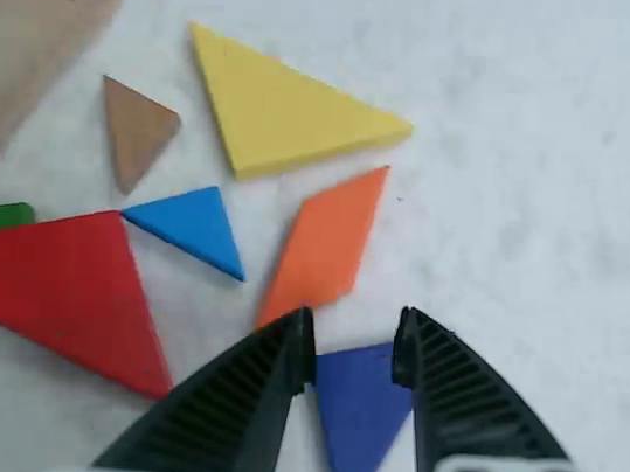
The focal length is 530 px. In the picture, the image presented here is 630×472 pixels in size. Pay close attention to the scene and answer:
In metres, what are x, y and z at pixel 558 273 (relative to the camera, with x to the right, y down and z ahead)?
(0.086, 0.013, 0.187)

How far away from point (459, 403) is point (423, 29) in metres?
0.176

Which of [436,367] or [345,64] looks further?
[345,64]

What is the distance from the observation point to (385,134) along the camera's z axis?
0.197 metres

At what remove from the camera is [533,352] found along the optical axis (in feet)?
0.578

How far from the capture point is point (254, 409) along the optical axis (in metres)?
0.097

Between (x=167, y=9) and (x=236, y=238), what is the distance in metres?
0.109

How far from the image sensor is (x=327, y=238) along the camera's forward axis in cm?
18.5

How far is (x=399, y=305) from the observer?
0.598 feet

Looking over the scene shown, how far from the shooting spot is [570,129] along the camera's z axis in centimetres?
20.8

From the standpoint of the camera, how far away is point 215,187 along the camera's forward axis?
0.626 feet

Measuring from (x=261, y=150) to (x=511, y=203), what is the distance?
0.310 feet

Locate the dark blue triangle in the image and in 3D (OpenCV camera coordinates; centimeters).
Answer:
(361, 424), at (1.4, 5.8, 16.3)

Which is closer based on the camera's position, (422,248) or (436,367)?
(436,367)

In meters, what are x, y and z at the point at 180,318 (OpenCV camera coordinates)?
(-0.045, 0.028, 0.179)

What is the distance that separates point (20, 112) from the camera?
0.204m

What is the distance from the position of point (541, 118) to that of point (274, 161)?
0.108m
